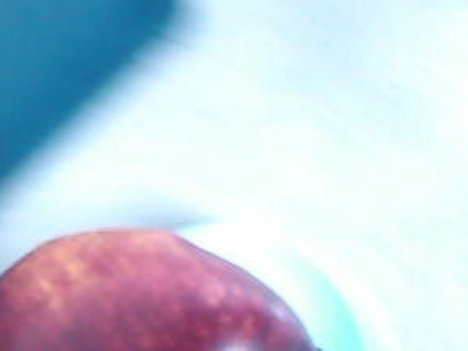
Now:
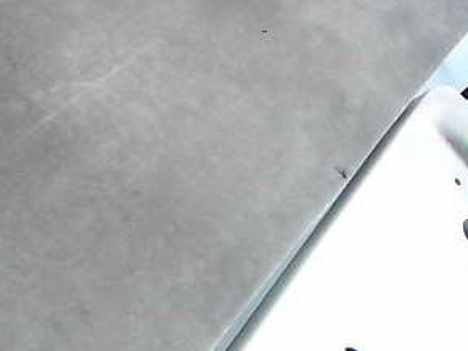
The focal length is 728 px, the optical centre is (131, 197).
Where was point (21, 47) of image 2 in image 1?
hidden
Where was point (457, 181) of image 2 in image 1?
out of view
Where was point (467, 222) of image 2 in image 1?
out of view
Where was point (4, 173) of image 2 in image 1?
out of view
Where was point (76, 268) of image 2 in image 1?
out of view
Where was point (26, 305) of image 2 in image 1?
out of view
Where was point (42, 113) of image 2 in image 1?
out of view
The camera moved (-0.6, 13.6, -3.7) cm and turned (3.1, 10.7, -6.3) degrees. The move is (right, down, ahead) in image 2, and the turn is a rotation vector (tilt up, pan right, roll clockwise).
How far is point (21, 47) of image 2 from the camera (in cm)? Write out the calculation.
In image 1: hidden, so can't triangulate
Depth ≈ 39.0 cm
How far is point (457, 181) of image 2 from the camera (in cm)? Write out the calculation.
In image 1: out of view, so can't triangulate
Depth ≈ 51.8 cm
